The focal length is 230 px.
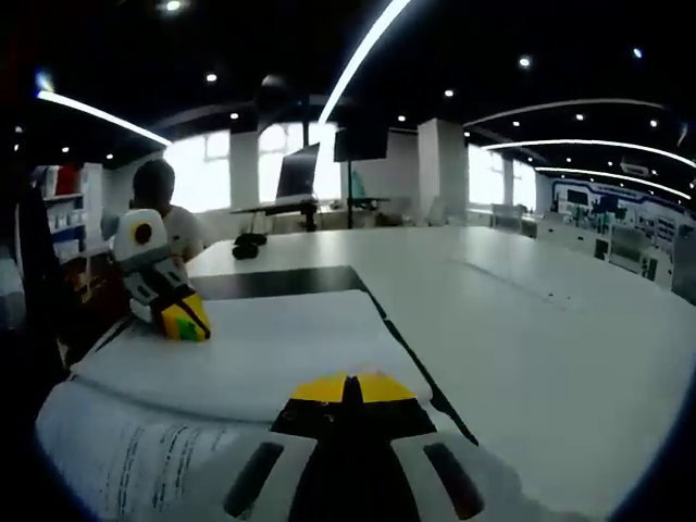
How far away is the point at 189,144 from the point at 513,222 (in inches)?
233.67

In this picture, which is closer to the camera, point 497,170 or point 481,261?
point 481,261

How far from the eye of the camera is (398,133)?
436.7 centimetres

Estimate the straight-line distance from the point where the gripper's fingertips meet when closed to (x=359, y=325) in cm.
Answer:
8.1

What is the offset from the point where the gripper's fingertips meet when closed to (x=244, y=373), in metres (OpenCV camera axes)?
(-0.088, 0.020, 0.011)

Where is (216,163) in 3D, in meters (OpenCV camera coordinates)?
(-2.731, -2.123, 3.753)

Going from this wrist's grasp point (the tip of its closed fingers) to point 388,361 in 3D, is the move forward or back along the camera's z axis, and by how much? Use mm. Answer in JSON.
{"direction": "forward", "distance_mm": 26}

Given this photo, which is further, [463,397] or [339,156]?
[339,156]

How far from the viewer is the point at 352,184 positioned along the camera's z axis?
1.965 meters

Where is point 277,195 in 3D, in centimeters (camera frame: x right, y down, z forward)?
(-35.9, -35.6, 104.7)

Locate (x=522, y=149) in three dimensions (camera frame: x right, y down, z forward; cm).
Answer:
(449.7, -311.8, 419.5)

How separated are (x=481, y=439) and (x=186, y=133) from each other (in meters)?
5.668

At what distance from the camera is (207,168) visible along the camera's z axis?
12.184 feet

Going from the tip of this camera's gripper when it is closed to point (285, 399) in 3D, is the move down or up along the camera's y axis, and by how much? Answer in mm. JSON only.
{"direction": "down", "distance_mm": 23}

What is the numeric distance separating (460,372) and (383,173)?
15.926 feet

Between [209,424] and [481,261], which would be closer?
[209,424]

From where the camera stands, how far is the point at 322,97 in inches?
121.52

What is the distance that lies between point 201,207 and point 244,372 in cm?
498.3

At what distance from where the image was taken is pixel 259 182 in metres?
4.101

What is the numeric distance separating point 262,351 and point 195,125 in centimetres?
539.9

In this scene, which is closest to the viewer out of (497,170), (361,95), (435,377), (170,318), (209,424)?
(209,424)

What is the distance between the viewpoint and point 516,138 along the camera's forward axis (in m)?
3.902

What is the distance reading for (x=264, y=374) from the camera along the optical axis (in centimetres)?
14.0

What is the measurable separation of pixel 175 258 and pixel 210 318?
0.338 feet

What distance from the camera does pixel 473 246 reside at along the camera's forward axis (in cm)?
56.4

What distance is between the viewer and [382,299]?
0.267 m

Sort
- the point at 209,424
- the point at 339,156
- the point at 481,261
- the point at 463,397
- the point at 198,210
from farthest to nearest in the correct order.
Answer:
1. the point at 198,210
2. the point at 339,156
3. the point at 481,261
4. the point at 463,397
5. the point at 209,424
